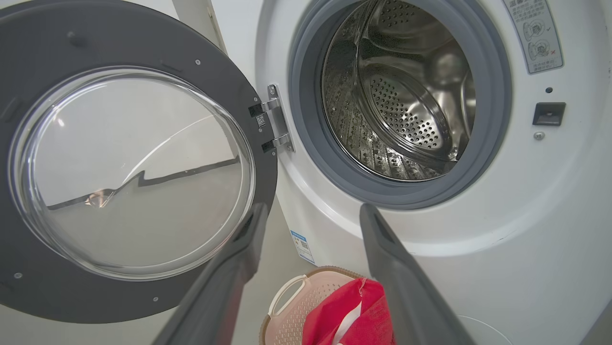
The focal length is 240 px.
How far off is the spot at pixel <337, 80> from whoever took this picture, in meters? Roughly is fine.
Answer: 0.56
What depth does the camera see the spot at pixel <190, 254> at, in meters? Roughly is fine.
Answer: 0.39
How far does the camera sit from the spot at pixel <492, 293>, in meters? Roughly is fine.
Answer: 0.31
